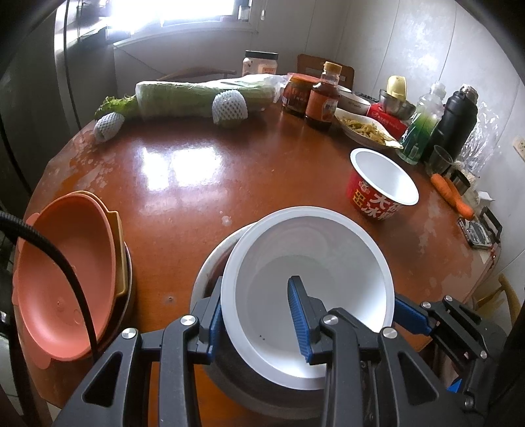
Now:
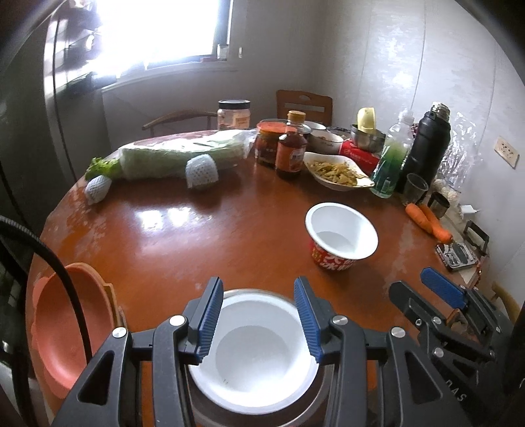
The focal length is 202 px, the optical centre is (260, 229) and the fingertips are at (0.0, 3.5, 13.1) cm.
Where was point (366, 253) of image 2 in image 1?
[409, 201]
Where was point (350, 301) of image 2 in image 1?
[389, 253]
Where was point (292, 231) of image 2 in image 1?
[325, 177]
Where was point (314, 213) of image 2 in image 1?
[357, 154]
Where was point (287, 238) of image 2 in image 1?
[320, 183]
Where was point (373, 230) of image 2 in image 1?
[412, 183]
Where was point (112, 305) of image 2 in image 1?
[115, 236]
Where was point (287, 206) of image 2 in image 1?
[317, 154]
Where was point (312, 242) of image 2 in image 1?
[355, 184]
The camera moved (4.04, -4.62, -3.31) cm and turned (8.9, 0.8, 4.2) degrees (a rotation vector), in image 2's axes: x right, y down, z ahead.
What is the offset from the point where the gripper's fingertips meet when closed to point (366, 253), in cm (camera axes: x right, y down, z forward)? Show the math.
Match in image 1: (409, 201)
Lens distortion: too large to triangulate
Estimated depth ≈ 23.3 cm
Right of the camera ≈ 13.5 cm
Down from the camera ≈ 3.0 cm
Offset = (right, down, depth) - fingertips = (13.5, 3.0, 23.3) - (0.0, 3.5, 13.1) = (13.5, -0.5, 10.2) cm
If I closed now, would that point be between the fingertips? no
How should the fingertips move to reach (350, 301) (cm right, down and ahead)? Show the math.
Match in image 1: (389, 253)
Lens distortion: too large to triangulate
Estimated depth ≈ 24.1 cm
Right of the camera ≈ 12.1 cm
Down from the camera ≈ 9.6 cm
Offset = (right, down, depth) - fingertips = (12.1, 9.6, 24.1) - (0.0, 3.5, 13.1) = (12.1, 6.1, 11.0) cm
If I closed now, would that point be between the fingertips? no
